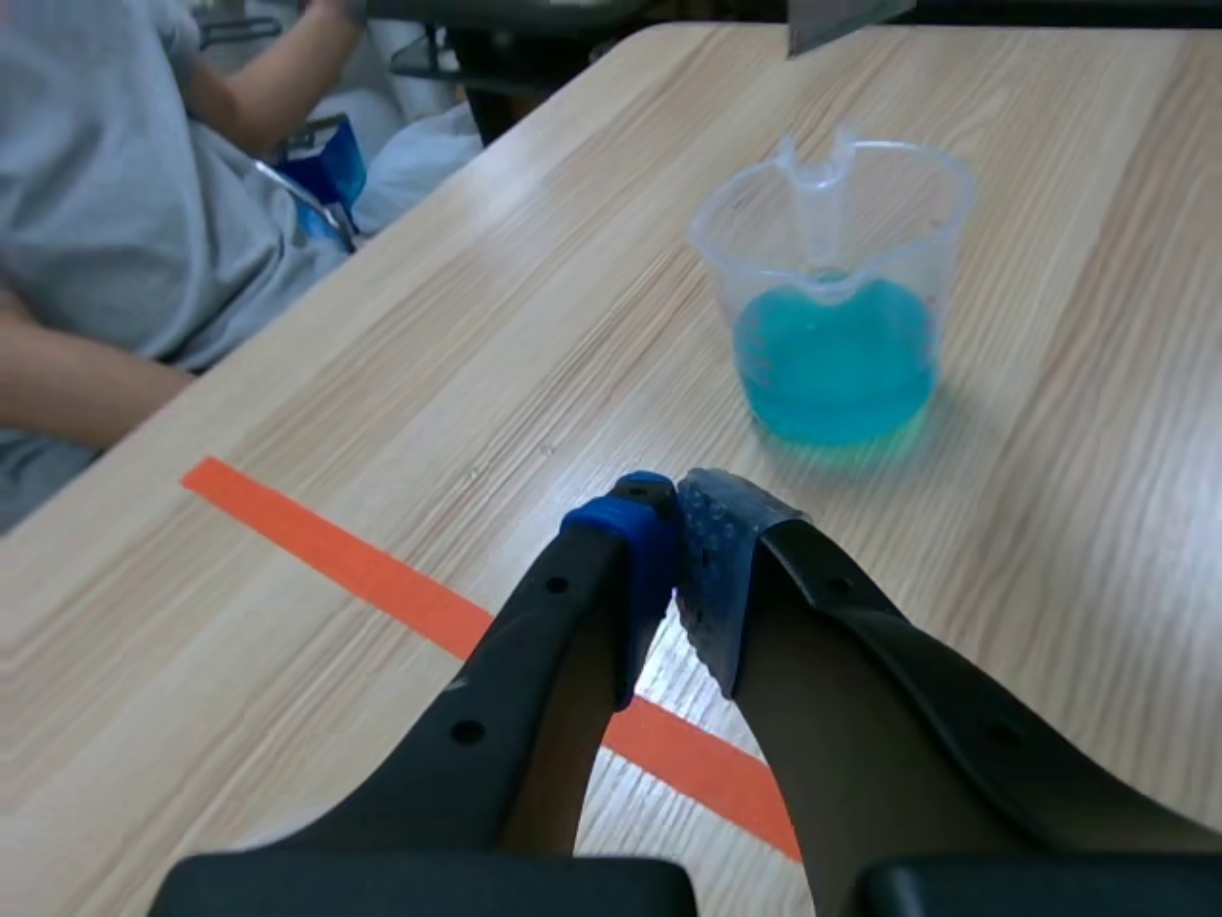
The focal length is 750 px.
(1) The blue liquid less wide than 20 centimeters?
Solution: Yes
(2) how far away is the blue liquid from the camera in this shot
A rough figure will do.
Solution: About 26 centimeters
